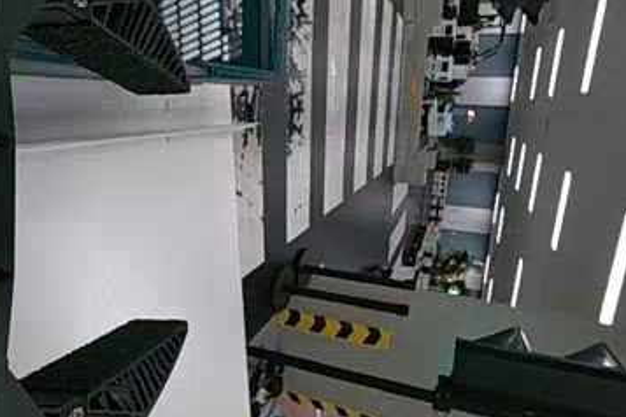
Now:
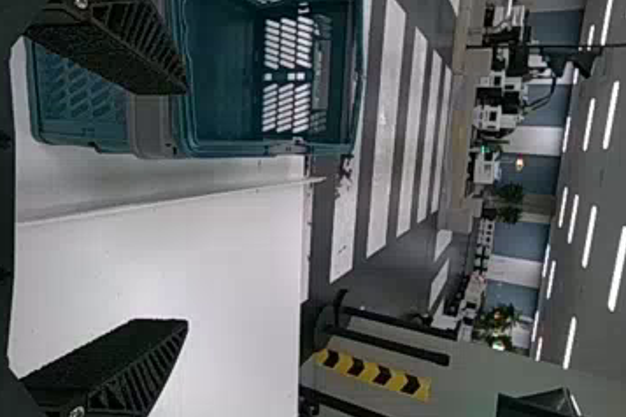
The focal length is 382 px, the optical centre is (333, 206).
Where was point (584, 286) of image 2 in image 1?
[530, 229]
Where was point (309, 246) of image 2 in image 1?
[262, 206]
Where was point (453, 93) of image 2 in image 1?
[405, 43]
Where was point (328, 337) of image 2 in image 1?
[288, 297]
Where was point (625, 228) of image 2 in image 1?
[567, 173]
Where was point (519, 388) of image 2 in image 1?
[473, 330]
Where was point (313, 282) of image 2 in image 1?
[268, 243]
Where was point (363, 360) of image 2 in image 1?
[325, 316]
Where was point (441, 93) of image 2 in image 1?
[393, 42]
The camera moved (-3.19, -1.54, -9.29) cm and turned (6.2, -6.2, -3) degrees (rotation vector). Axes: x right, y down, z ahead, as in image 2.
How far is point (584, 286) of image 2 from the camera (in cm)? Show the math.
Match in image 1: (530, 229)
Lens distortion: small
With the camera's turn undone = (530, 229) rotated by (-6.2, 6.2, 3) degrees = (586, 286)
Parallax in x = 586 - 584 = 2 px, too small to triangulate
Depth ≈ 742.3 cm
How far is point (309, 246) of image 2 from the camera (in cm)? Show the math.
Match in image 1: (262, 206)
Lens distortion: small
With the camera's turn undone = (262, 206) rotated by (-6.2, 6.2, 3) degrees = (303, 245)
Parallax in x = 303 - 309 = -6 px, too small to triangulate
Depth ≈ 241.0 cm
